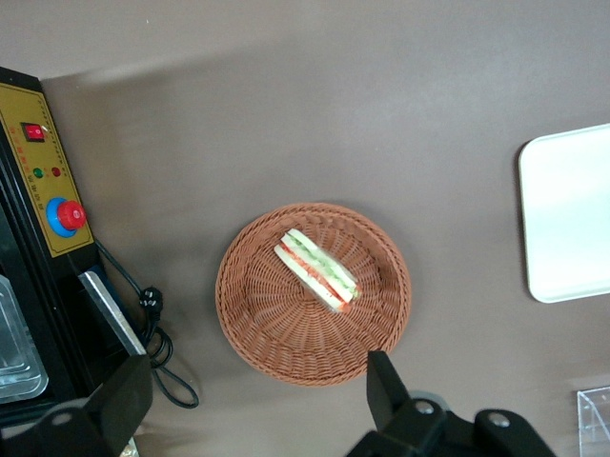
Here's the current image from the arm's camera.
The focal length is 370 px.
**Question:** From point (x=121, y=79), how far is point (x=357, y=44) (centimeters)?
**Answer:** About 36 cm

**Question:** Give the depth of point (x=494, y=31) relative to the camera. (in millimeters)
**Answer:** About 526 mm

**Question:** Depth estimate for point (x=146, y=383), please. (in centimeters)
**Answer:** About 14 cm

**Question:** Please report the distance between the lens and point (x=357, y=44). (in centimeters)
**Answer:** About 53 cm

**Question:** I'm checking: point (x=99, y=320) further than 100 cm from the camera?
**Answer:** No

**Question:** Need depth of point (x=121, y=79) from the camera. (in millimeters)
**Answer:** About 552 mm

